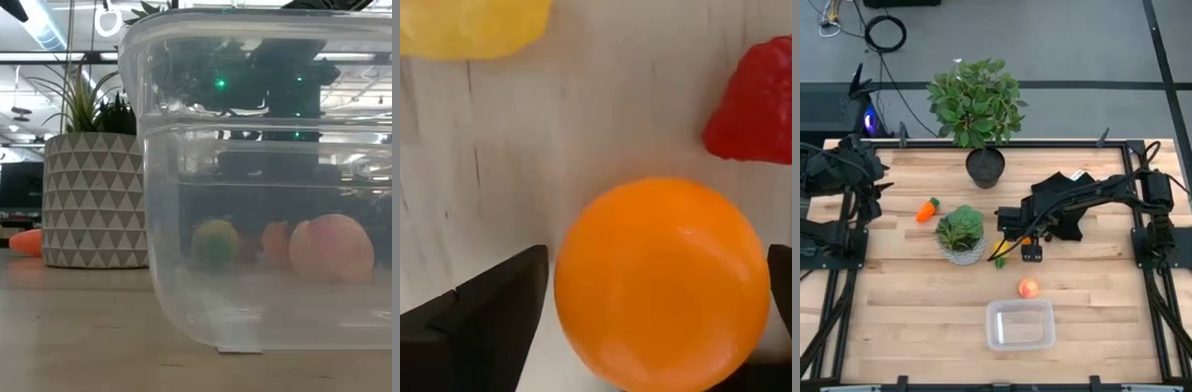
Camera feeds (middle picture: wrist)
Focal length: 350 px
Centering the claw on the red strawberry located at [780, 103] means moving it twenty-five millimetres to the right and forty-seven millimetres up.
Taken left-right from the claw, the orange ball located at [659, 285] is located four millimetres to the left.
